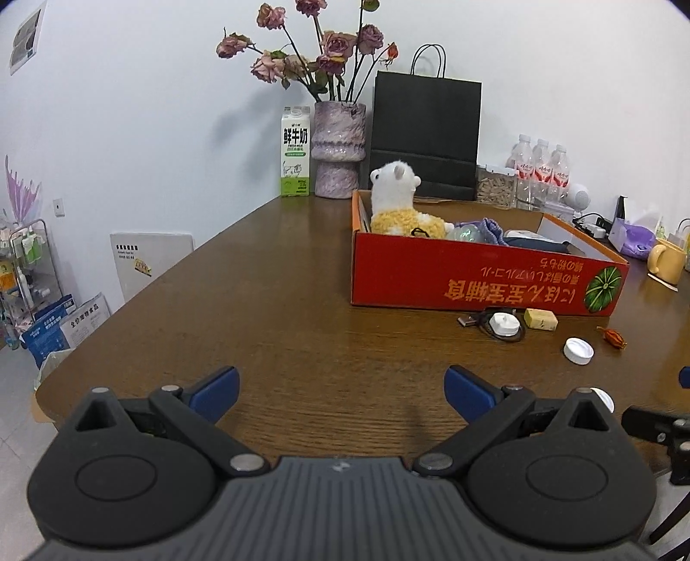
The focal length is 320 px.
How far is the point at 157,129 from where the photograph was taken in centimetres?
84.2

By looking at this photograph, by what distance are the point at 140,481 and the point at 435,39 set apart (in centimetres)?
95.8

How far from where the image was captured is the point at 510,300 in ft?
0.95

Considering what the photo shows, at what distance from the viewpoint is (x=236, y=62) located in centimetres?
73.1

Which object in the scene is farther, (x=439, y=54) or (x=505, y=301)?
(x=439, y=54)

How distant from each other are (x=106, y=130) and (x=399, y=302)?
1.24 meters

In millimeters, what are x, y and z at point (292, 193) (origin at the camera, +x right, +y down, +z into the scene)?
(-126, -242, 787)

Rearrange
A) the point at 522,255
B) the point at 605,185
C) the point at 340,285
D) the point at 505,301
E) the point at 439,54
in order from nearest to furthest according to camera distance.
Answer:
the point at 522,255, the point at 505,301, the point at 340,285, the point at 439,54, the point at 605,185

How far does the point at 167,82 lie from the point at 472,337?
3.613ft

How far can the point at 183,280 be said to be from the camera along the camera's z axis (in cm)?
34.2

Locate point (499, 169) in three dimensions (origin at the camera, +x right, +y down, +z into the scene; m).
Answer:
(0.376, -0.286, 0.673)

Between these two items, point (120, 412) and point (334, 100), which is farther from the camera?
point (334, 100)

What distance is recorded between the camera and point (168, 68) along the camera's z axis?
2.448ft

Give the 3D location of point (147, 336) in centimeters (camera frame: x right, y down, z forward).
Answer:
(-17.1, 4.2, 24.3)

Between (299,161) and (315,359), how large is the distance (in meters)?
0.64

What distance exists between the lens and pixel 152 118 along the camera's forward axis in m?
0.82

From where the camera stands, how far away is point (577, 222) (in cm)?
73.3

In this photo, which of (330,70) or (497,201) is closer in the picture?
(330,70)

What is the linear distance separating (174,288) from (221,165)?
690 millimetres

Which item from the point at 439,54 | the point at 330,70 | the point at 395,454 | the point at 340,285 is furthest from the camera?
the point at 439,54

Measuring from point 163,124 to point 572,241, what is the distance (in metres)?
1.13

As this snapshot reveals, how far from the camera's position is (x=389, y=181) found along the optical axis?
39.4cm

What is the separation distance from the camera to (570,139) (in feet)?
2.24
